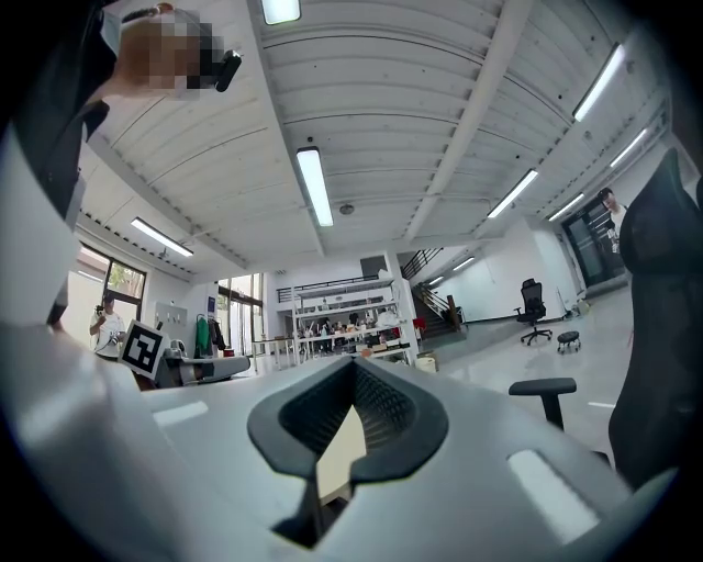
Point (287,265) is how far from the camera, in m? 3.466 m
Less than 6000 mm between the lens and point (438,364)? yes
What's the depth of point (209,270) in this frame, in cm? 329.5 cm
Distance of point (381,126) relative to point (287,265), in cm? 306.7 cm
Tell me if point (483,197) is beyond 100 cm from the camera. yes
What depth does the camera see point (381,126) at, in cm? 130.2 cm
